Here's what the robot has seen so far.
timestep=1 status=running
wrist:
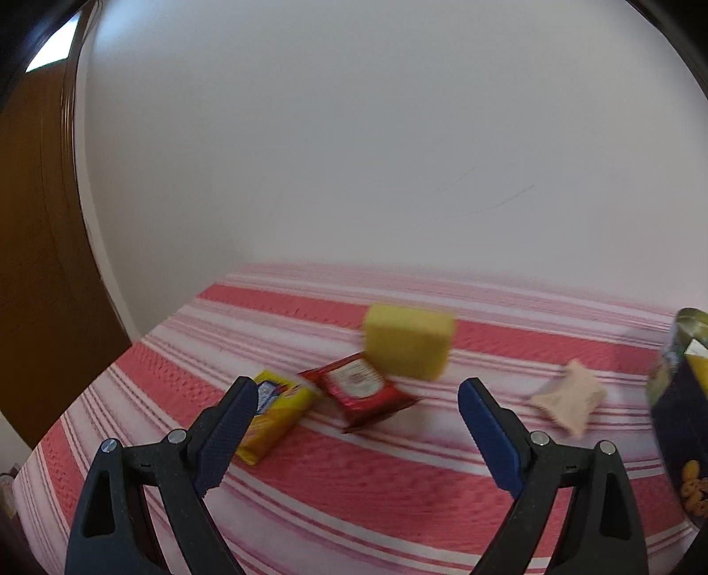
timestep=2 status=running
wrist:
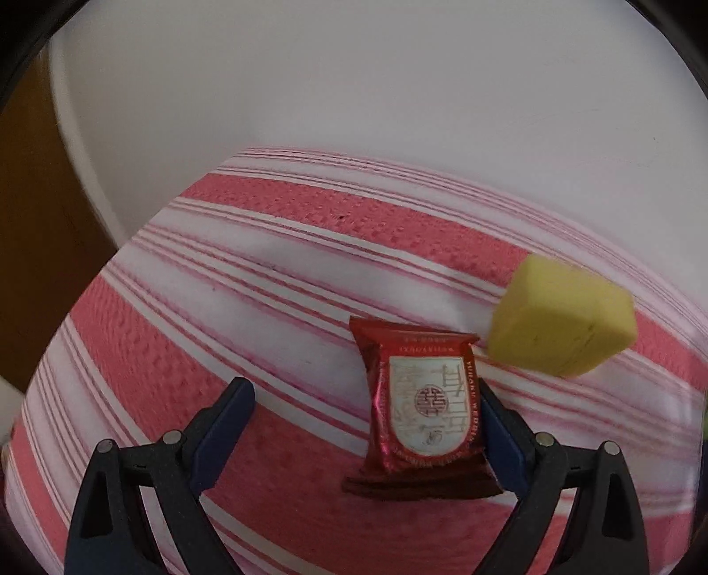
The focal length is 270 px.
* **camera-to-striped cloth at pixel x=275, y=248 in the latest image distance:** 7 inches
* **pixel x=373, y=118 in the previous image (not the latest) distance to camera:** 12 inches
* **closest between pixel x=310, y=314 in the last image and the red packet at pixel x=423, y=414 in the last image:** the red packet at pixel x=423, y=414 in the last image
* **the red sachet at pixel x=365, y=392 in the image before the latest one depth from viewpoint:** 7 inches
